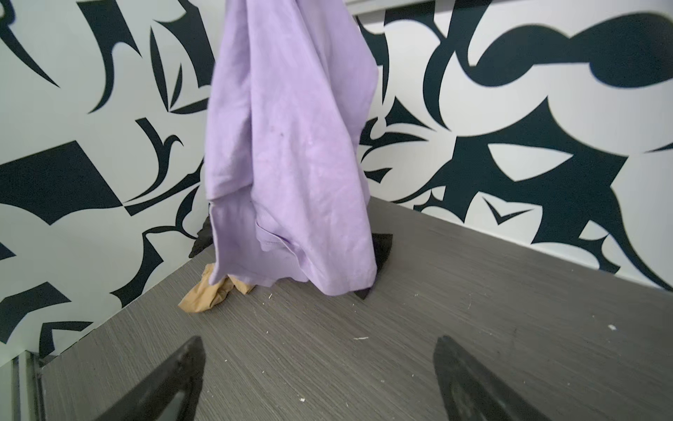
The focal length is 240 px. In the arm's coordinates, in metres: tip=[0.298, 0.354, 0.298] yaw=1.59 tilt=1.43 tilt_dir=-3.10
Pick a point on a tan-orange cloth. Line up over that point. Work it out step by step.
Tan-orange cloth: pixel (204, 295)
Spot straight below the gripper: below the image
Error right in the image ~ -0.251 m
Error up in the image ~ 0.229 m
Image right, in the arm's axes = (cos(yaw), sin(yaw)) = (cos(1.59), sin(1.59)) = (-0.019, 1.000)
Image up, in the arm's axes = (-sin(yaw), cos(yaw)) = (-1.000, -0.019)
Move = error right * image right + error up * image up = -0.251 * (-0.019, 1.000) + 0.229 * (-1.000, -0.019) = (-0.224, -0.255) m
New position = tip + move = (0.298, 0.354) + (-0.224, -0.255) = (0.074, 0.099) m
Distance to move = sqrt((-0.224)**2 + (-0.255)**2) = 0.339 m
Already lined up (within 0.02 m)? 0.339 >= 0.02, so no
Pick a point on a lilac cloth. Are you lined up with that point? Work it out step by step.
Lilac cloth: pixel (295, 76)
Spot straight below the gripper: below the image
Error right in the image ~ -0.007 m
Error up in the image ~ 0.175 m
Image right, in the arm's axes = (cos(yaw), sin(yaw)) = (cos(1.59), sin(1.59)) = (-0.019, 1.000)
Image up, in the arm's axes = (-sin(yaw), cos(yaw)) = (-1.000, -0.019)
Move = error right * image right + error up * image up = -0.007 * (-0.019, 1.000) + 0.175 * (-1.000, -0.019) = (-0.175, -0.010) m
New position = tip + move = (0.298, 0.354) + (-0.175, -0.010) = (0.123, 0.344) m
Distance to move = sqrt((-0.175)**2 + (-0.010)**2) = 0.175 m
Lined up (within 0.02 m)? 0.175 >= 0.02, so no
